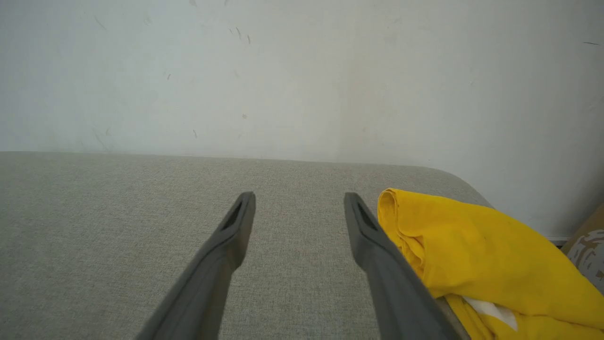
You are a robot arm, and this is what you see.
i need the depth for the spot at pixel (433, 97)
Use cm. 48 cm
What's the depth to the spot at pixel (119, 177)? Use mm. 356 mm
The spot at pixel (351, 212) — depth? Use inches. 4 in
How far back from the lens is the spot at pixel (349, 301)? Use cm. 20 cm
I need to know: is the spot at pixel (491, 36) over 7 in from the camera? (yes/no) yes
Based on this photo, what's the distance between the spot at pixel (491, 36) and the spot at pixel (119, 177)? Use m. 0.69 m
